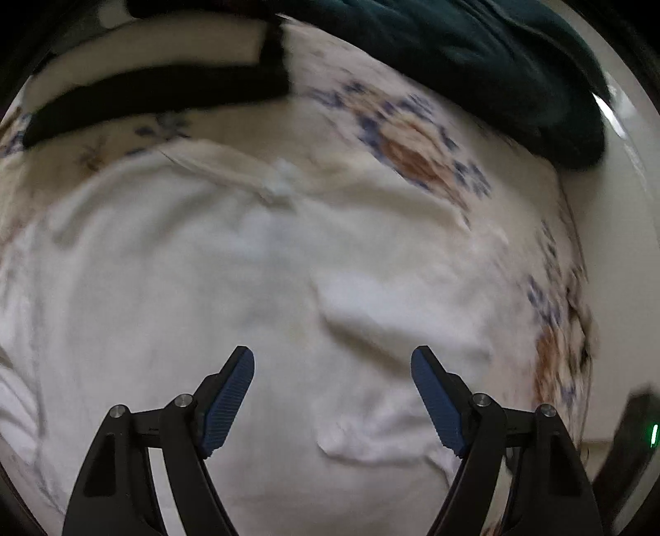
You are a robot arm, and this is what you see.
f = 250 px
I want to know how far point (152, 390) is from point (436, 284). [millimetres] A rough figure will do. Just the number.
243

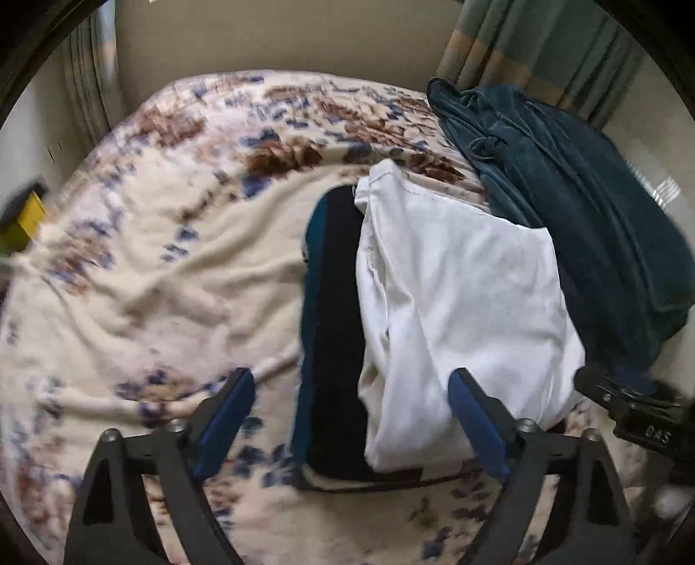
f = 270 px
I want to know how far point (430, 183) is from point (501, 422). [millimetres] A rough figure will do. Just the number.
481

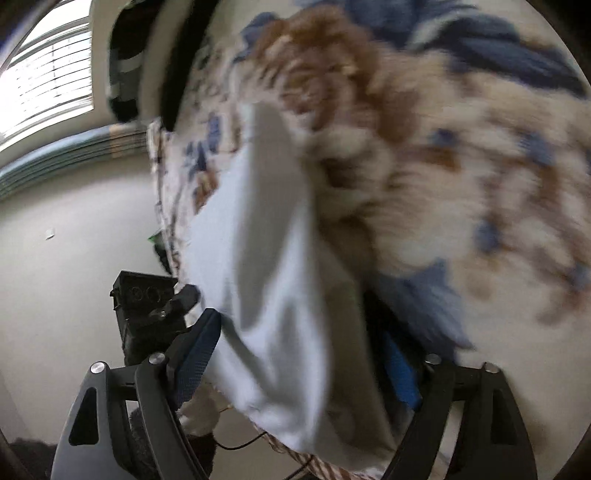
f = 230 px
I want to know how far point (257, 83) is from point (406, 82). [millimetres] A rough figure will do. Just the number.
117

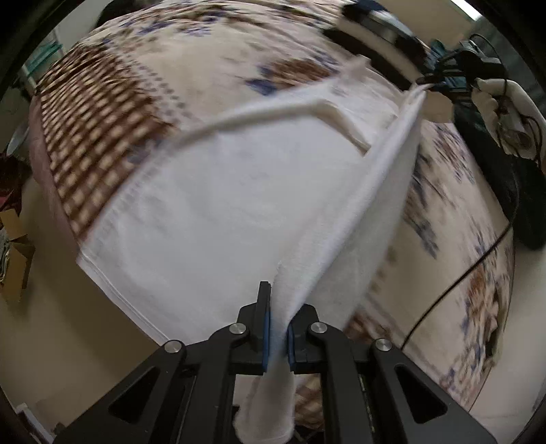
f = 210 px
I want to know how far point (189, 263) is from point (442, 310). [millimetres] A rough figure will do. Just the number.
373

